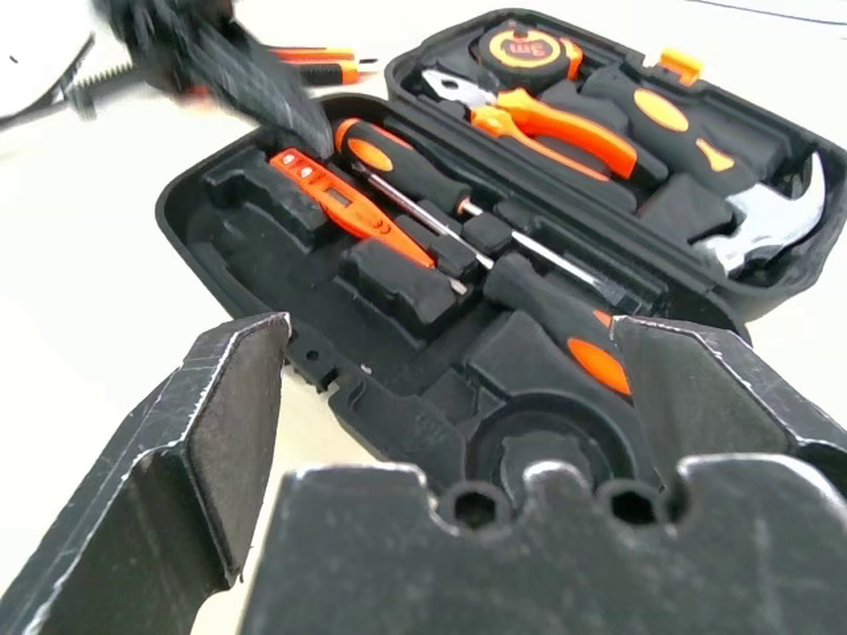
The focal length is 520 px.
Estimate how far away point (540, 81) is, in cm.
31.3
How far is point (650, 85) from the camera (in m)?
0.308
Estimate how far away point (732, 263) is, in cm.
23.4
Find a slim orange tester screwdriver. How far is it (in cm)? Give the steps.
Location: (331, 199)
Edge pixels: (341, 228), (364, 197)
Apparent size = sqrt((364 - 341)^2 + (228 - 197)^2) = 39 px
True size ≈ 1.9 cm
Depth = focal length * true size / apparent size = 520 * 1.9 / 39 = 25.3 cm
